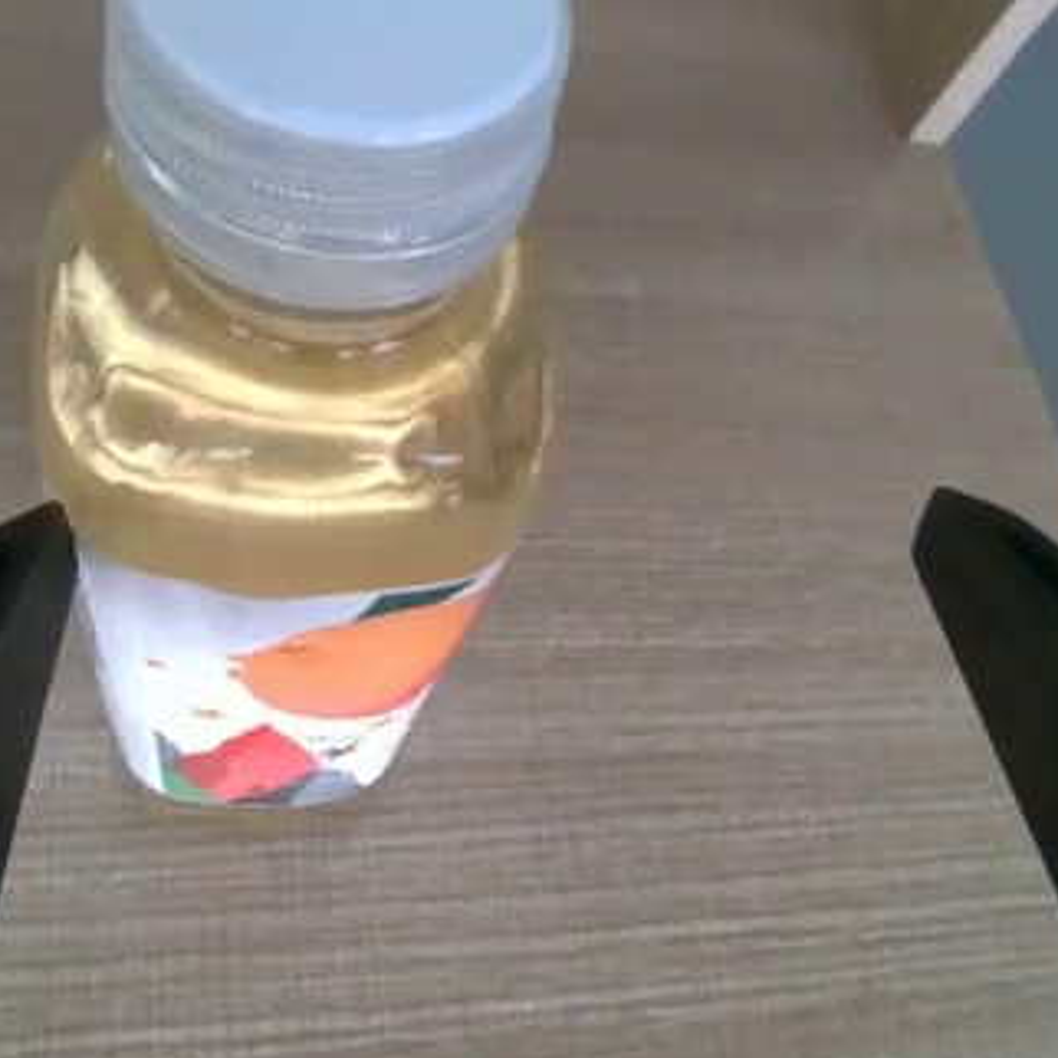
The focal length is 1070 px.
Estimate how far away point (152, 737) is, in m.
0.182
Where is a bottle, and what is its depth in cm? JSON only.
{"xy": [297, 428], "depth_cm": 11.0}
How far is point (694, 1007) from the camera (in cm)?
24.7
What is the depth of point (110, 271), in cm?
11.1
